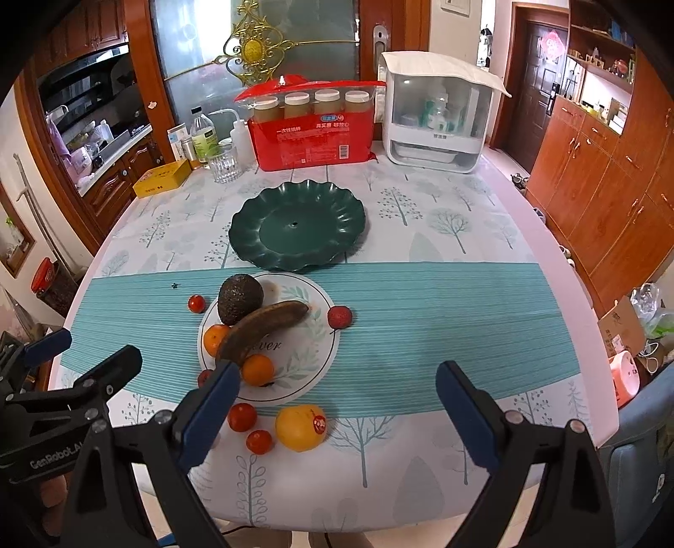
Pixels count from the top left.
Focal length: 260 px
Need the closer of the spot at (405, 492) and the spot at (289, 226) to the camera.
I'd say the spot at (405, 492).
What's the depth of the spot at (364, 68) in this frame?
Around 20.5 inches.
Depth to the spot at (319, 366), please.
Roughly 12.1 inches from the viewpoint.
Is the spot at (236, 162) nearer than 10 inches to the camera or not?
Nope.
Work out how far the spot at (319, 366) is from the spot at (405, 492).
They're about 7.4 inches apart.
